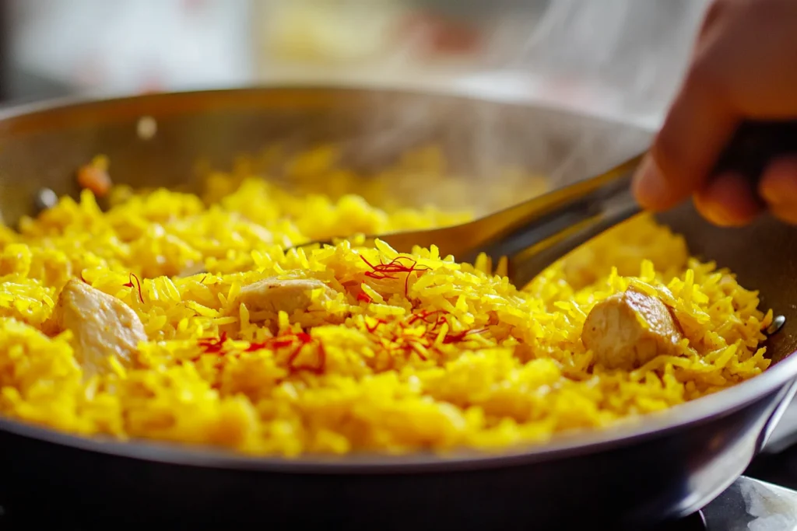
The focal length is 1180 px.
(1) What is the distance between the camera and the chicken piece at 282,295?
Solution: 15.0 in
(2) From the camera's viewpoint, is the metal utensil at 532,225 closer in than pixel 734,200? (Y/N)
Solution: N
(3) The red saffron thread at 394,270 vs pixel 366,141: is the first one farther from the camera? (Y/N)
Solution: N
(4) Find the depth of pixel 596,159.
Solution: 21.8 in
